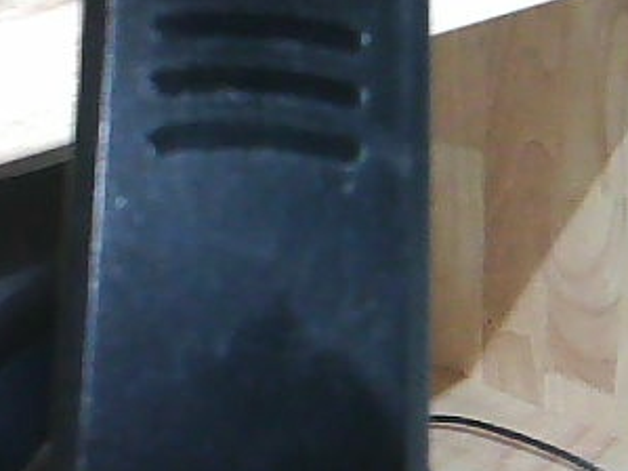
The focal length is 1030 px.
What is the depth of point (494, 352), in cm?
75.8
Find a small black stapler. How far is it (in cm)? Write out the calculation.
Location: (238, 274)
Opposite edges: (63, 357), (426, 365)
Size in pixels = √((426 − 63)² + (365 − 357)²) = 363 px
Physical size ≈ 3.1 cm
Depth = focal length × physical size / size in pixels = 1030 × 3.1 / 363 = 8.8 cm
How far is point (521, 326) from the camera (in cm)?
73.0
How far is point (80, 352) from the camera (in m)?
0.086
